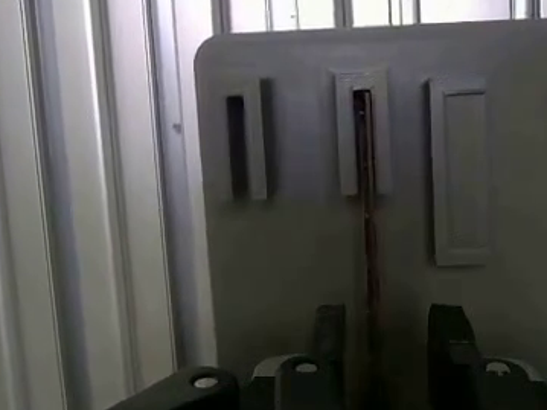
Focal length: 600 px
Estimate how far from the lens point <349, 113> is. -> approximately 17.3cm
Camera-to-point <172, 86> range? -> approximately 20.3cm
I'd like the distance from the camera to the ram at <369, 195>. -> approximately 18.6cm
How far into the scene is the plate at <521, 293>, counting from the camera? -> approximately 19.3cm
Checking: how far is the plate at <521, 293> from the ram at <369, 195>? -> approximately 6.1cm
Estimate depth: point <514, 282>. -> approximately 19.2cm
